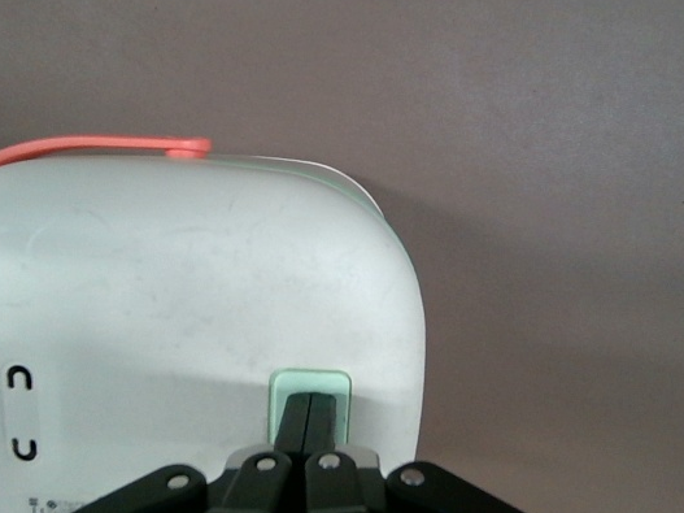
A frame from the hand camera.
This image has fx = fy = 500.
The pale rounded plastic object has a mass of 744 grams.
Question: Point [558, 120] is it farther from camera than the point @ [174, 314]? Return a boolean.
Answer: true

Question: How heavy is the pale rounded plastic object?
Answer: Its mass is 744 grams.

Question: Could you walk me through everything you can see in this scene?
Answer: A pale, rounded plastic object with a coral-coloured handle lies on a plain brownish surface. A black gripper reaches in from the bottom, with its fingers over a light green rounded patch on the object. There are also two dark curved slots at the left and some small printed marks near the bottom left.

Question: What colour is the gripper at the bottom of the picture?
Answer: The gripper is mostly black.

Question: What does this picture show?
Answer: It shows a black gripper reaching over a whitish, rounded plastic object with a coral handle, set against a plain brownish background.

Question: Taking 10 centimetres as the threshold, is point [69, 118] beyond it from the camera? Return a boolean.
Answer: true

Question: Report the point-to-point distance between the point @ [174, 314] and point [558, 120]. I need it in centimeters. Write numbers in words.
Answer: twenty-seven centimetres

